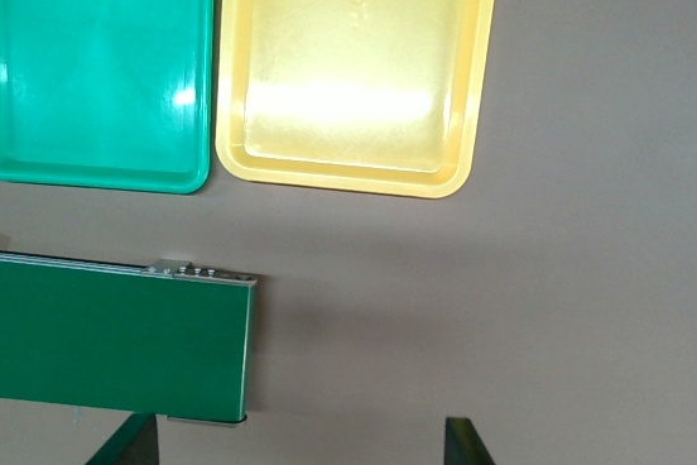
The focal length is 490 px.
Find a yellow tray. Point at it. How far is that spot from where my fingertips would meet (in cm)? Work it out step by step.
Where the fingertips would meet: at (305, 429), depth ≈ 16.4 cm
Yellow tray: at (352, 46), depth ≈ 51.0 cm
Ahead = object depth − fingertip depth = 51.0 − 16.4 = 34.6 cm
Right of the fingertips ≈ 2.7 cm
Down from the fingertips ≈ -27.4 cm
Distance = √(ahead² + right² + down²) = √(34.6² + 2.7² + (-27.4)²) = 44.2 cm
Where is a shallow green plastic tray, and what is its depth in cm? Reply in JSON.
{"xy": [89, 37], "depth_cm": 51.0}
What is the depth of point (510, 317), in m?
0.563
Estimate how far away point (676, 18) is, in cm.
50.2
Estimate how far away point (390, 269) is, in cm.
55.3
